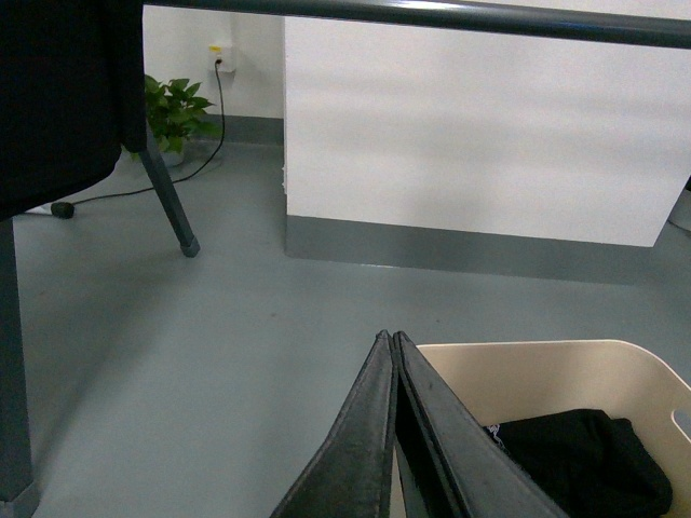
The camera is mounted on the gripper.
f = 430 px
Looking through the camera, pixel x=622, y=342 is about 22.3 in away.
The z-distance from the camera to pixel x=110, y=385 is 30.0 in.
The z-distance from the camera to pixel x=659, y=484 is 20.8 in.
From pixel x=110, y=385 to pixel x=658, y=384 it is 33.6 in.
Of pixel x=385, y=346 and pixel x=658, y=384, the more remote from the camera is pixel x=658, y=384.
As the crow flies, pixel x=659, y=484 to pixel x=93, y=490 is 29.6 in.
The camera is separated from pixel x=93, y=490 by 23.9 in.
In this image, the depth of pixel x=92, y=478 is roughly 24.5 in.
